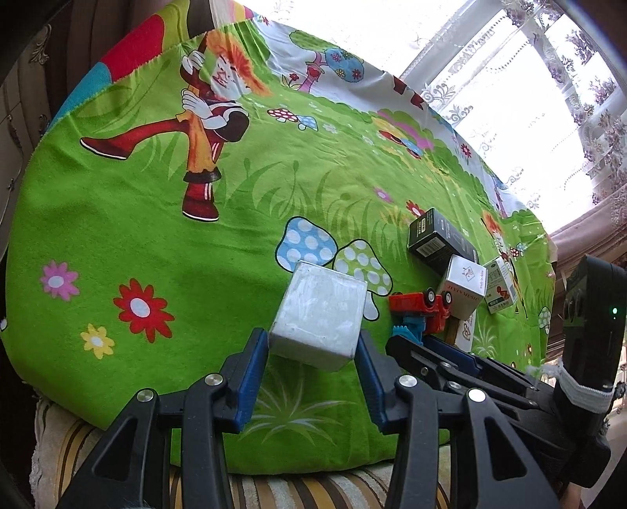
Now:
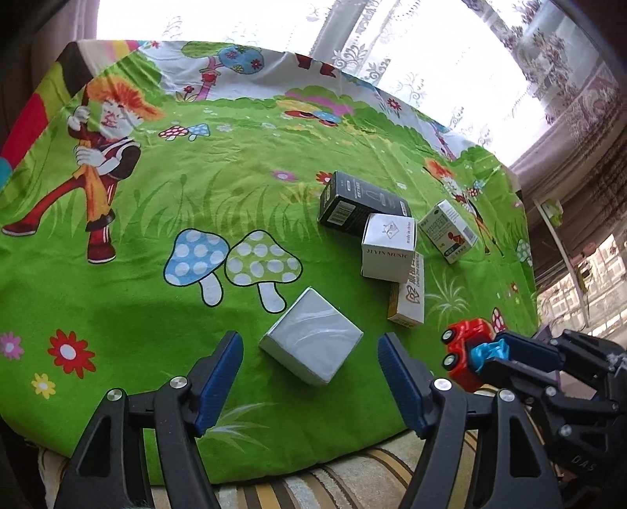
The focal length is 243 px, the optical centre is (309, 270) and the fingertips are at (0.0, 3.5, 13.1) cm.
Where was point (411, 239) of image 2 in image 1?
[483, 286]
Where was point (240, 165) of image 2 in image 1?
[347, 172]
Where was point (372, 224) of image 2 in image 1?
[454, 264]
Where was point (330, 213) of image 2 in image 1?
[421, 244]
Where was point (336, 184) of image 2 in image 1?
[433, 220]
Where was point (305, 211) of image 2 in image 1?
[398, 234]
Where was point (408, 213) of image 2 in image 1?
[478, 262]
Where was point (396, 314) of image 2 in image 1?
[453, 345]
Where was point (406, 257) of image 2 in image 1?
[477, 300]
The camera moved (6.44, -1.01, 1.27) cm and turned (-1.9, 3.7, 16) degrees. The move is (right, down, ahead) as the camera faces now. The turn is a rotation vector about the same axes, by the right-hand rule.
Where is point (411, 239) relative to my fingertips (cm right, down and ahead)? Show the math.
Same point in image 1: (483, 286)
Lens distortion: too large to triangulate
Estimated depth ≈ 17.3 cm
Right of the camera ≈ 7.9 cm
Down from the camera ≈ -2.4 cm
From the fingertips = (right, down, depth) − fingertips = (7.9, -2.4, 17.3) − (0.0, 3.5, 13.1) = (7.9, -5.9, 4.2) cm
Between the fingers? no
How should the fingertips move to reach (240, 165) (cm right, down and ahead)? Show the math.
Same point in image 1: (347, 172)
Lens distortion: too large to triangulate
Estimated depth ≈ 22.5 cm
Right of the camera ≈ -7.0 cm
Down from the camera ≈ -10.8 cm
From the fingertips = (right, down, depth) − fingertips = (-7.0, -10.8, 22.5) − (0.0, 3.5, 13.1) = (-7.0, -14.3, 9.4) cm
Between the fingers? no
